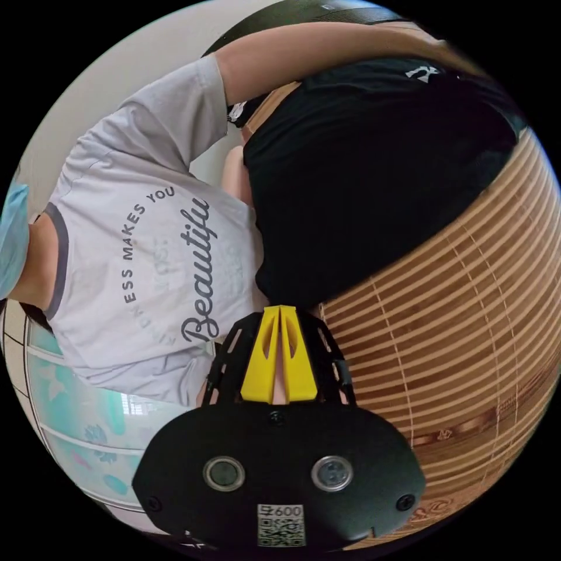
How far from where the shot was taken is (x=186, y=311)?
0.716 feet

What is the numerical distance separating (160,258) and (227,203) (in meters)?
0.164

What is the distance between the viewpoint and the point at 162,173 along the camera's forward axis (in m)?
0.176

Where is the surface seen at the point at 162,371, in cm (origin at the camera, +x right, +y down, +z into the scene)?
(-18.6, 13.8, 20.6)

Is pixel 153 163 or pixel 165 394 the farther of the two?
pixel 165 394

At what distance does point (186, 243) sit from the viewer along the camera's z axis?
0.724ft

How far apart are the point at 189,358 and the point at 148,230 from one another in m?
0.213

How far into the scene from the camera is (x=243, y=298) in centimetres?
28.9

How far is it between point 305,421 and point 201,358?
27.7 cm

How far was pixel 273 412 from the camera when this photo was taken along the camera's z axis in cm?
4.5

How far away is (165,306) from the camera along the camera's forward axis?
19.7 cm

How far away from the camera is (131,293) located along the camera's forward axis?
0.164m

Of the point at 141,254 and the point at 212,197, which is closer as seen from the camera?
the point at 141,254

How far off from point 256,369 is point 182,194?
10.91 inches

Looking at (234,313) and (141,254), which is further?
(234,313)

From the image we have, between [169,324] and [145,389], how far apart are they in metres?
0.132

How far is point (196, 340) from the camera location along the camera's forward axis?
0.758 ft

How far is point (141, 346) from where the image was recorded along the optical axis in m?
0.175

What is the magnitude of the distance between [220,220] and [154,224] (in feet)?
0.385

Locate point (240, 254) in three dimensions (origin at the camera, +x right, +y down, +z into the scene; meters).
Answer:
(-0.069, -0.060, 0.296)

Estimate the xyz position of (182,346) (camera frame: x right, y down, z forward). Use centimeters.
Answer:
(-14.6, 9.1, 21.6)
